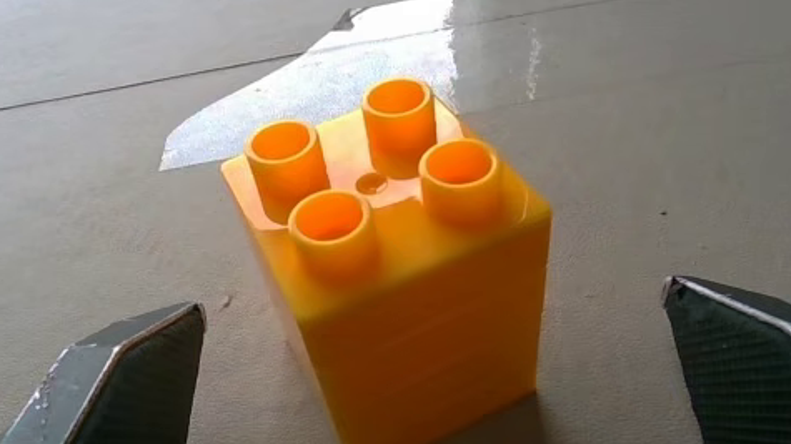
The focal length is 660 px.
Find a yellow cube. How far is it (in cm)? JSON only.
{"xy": [403, 240], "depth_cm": 7.6}
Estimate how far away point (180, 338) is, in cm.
9.1
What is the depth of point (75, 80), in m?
0.192
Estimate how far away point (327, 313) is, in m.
0.072
